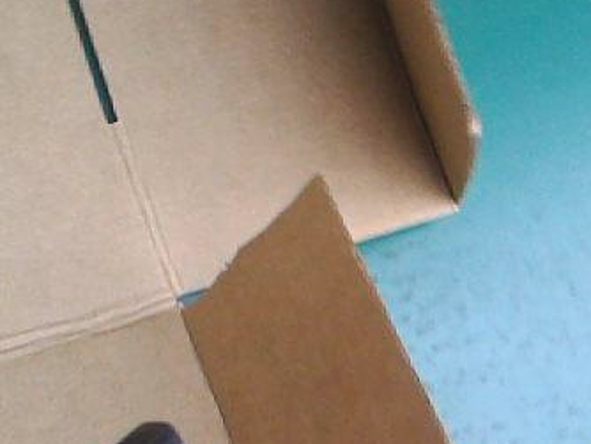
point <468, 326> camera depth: 306 mm
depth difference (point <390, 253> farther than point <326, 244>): 100 mm
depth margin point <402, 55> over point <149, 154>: 45 mm
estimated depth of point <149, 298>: 273 mm
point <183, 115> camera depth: 295 mm
